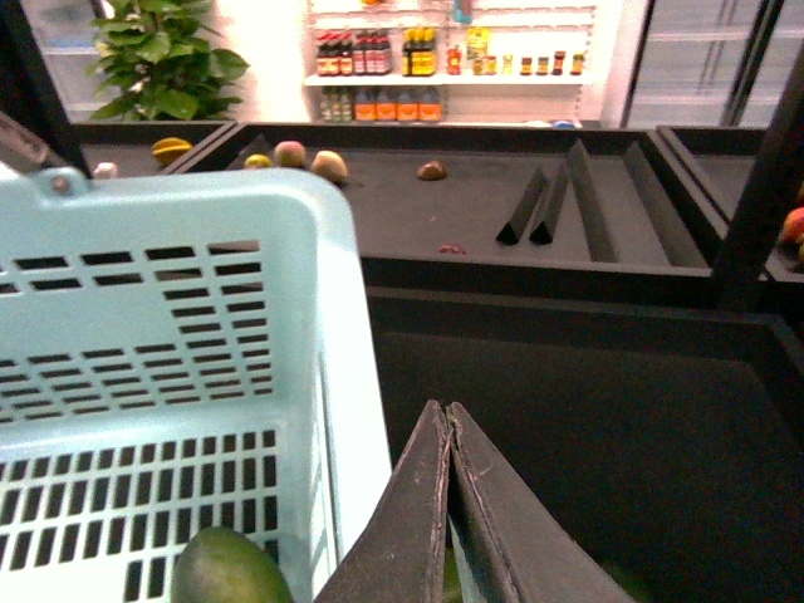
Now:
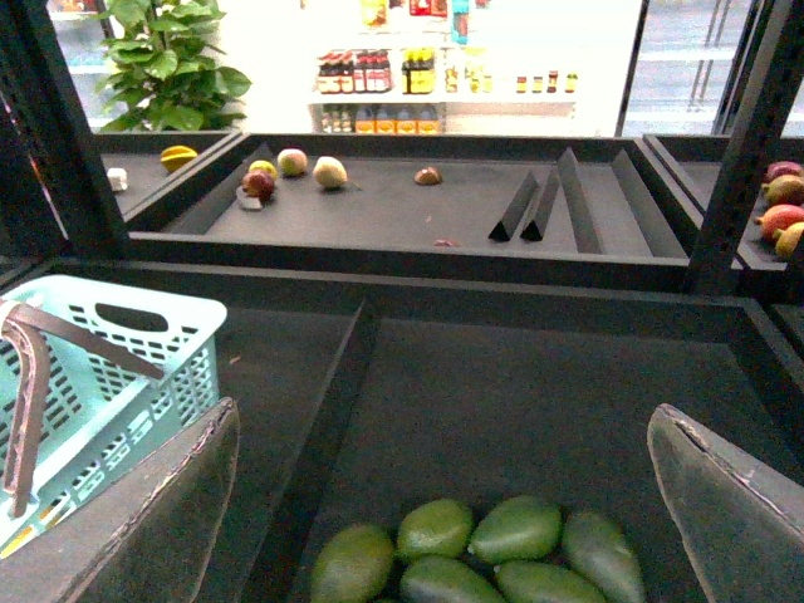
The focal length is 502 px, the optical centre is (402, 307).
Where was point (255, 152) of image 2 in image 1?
[251, 145]
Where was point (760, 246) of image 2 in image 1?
[782, 251]
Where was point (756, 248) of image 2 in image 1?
[778, 253]
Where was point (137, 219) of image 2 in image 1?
hidden
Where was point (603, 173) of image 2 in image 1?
[615, 168]
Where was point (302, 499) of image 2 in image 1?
hidden
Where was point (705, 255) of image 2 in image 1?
[730, 269]
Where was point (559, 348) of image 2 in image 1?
[573, 367]
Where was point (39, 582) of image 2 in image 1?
on the gripper
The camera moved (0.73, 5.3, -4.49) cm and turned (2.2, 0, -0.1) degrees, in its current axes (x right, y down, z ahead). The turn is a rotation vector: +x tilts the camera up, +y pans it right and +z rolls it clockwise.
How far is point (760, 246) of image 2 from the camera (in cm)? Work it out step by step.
Same point in image 1: (782, 251)
Lens distortion: small
With the camera's turn undone = (782, 251) rotated by (-2.2, 0, 0.1) degrees = (781, 271)
Shift in y = 271 - 246 = 25 px
Pixels from centre = 271 - 307 = -36 px
Depth = (focal length * move down - pixels from centre * move ahead) / shift = (502 * 5.3 - (-36) * (-4.49)) / 25 = (2660.6 - 161.64) / 25 = 2498.96 / 25 = 100.0 cm
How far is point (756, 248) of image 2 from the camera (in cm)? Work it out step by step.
Same point in image 1: (778, 253)
Lens distortion: small
With the camera's turn undone = (778, 253) rotated by (-2.2, 0, 0.1) degrees = (777, 273)
Shift in y = 273 - 248 = 25 px
Pixels from centre = 273 - 307 = -34 px
Depth = (focal length * move down - pixels from centre * move ahead) / shift = (502 * 5.3 - (-34) * (-4.49)) / 25 = (2660.6 - 152.66) / 25 = 2507.94 / 25 = 100.3 cm
